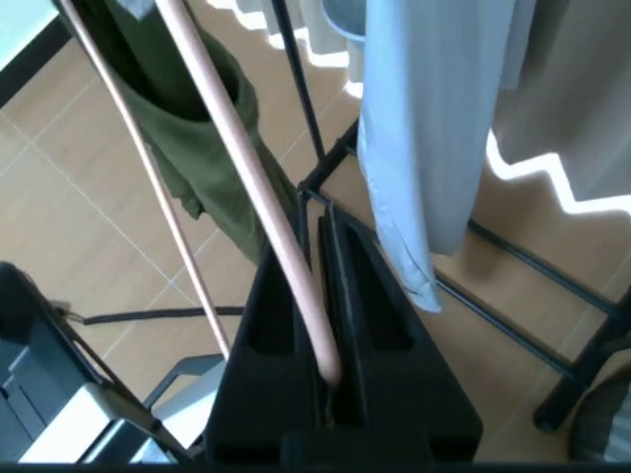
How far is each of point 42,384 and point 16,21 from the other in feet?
5.374

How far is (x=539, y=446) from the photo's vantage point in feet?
2.982

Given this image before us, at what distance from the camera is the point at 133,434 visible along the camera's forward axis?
40.6cm

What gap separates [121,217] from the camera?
1.296m

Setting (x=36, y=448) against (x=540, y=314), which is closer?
(x=36, y=448)

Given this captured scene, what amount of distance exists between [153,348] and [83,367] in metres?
0.769

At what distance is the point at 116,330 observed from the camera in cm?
118.1

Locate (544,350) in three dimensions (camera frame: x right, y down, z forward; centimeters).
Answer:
(49.0, 24.4, 95.2)

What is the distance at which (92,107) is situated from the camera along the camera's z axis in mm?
1463

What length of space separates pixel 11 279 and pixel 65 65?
4.683 ft

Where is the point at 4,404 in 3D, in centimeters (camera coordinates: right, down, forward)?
(-32.8, 17.7, 42.3)

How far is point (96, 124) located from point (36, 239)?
1.457 ft

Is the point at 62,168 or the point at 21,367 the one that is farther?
the point at 62,168

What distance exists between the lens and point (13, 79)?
1.562 meters

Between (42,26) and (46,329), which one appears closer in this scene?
(46,329)

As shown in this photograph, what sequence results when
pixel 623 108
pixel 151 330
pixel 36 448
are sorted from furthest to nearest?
pixel 151 330
pixel 623 108
pixel 36 448

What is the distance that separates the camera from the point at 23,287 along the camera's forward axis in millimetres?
466

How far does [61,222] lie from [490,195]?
128.8 centimetres

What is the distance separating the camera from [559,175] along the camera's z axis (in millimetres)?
1045

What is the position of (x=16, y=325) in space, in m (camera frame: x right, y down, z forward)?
(-0.331, 0.098, 0.446)

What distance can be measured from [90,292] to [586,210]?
1.333 m

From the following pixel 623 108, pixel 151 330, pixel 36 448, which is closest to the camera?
pixel 36 448

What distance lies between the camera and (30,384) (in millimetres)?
424
